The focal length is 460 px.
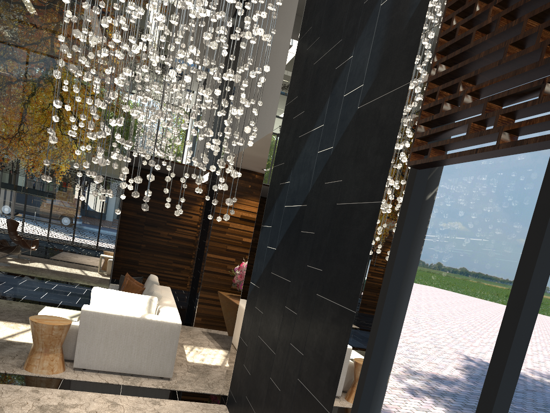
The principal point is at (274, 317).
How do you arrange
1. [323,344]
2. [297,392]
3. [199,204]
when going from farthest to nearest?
[199,204]
[297,392]
[323,344]

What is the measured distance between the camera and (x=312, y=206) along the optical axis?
3.19 metres

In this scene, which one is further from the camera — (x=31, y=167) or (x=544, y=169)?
(x=31, y=167)

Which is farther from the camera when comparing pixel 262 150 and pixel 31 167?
pixel 31 167

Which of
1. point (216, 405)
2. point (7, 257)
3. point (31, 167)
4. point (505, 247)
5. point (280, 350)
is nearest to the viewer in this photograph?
point (505, 247)

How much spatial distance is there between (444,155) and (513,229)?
396 millimetres

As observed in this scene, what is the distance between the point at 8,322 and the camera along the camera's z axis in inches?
239

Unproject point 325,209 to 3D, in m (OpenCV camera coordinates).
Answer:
(0.32, -0.69, 2.96)

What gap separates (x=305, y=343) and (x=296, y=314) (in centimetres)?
30

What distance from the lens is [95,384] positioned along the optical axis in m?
4.63

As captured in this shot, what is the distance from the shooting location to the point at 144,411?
421cm

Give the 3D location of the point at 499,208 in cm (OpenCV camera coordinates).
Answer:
(72, -35, 149)

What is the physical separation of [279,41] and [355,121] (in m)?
2.94

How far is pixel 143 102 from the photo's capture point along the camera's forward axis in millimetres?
3053

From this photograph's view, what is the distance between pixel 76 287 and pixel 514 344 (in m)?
8.66

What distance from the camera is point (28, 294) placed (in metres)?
7.92

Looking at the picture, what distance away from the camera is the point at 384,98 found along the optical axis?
2.40m

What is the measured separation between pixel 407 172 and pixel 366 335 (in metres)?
0.76

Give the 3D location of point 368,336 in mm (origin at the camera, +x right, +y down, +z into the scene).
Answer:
(442, 90, 2186)

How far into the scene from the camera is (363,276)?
233 centimetres

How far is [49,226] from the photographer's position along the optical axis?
27.5ft

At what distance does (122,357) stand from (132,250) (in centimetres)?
728

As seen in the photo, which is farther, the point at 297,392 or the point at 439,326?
the point at 297,392
